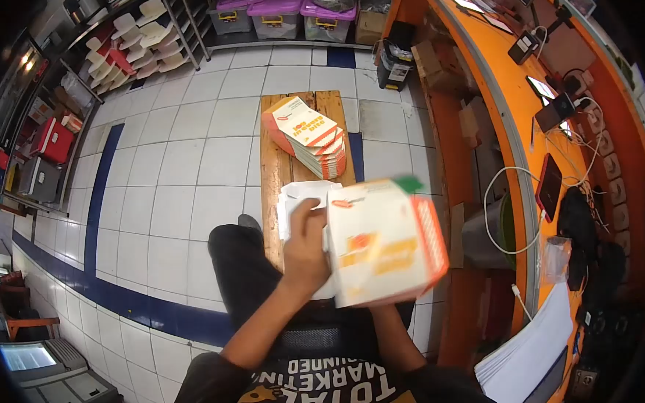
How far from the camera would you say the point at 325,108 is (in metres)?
0.751

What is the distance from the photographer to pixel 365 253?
25.3 cm

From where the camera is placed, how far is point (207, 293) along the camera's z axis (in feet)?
3.136

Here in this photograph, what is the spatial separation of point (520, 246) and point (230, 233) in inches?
26.19

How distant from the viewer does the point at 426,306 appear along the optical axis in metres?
1.008

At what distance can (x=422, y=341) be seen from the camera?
981 millimetres

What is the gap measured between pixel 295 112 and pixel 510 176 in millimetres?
545

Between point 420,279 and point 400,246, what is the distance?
48 mm

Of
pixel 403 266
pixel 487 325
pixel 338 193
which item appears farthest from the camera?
pixel 487 325

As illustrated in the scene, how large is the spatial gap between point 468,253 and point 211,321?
1.189 meters

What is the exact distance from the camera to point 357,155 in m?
1.189

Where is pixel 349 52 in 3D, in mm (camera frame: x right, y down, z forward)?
(198, -1070, 1368)

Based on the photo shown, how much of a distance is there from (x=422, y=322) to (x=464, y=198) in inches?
26.66

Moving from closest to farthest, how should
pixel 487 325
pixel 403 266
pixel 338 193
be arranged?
pixel 403 266 < pixel 338 193 < pixel 487 325

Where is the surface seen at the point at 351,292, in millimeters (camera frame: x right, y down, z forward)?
(33, 100, 235)

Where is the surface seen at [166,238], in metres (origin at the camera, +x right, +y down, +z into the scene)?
(-0.844, 0.197, 1.005)

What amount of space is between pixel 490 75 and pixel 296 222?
53.3 cm

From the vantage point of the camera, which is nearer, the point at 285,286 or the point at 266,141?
the point at 285,286

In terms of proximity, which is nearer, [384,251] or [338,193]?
[384,251]

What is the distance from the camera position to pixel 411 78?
1.356 meters

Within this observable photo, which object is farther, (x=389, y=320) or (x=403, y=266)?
(x=389, y=320)

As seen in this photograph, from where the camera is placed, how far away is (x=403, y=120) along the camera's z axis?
124.5 cm

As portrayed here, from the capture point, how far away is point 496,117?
0.364 meters
